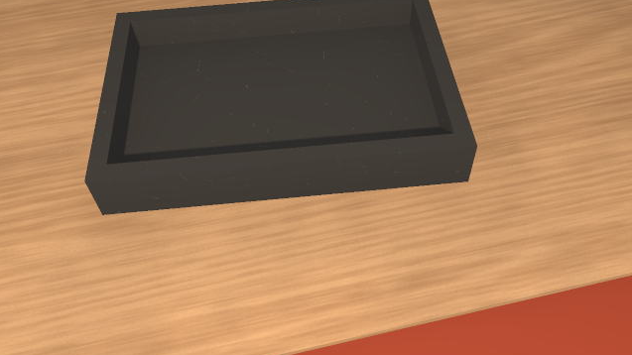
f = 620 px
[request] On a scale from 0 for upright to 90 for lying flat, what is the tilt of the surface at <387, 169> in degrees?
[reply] 0°.
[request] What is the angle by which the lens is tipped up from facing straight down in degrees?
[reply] 37°.
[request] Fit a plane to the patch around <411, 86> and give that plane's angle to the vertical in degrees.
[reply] 90°.
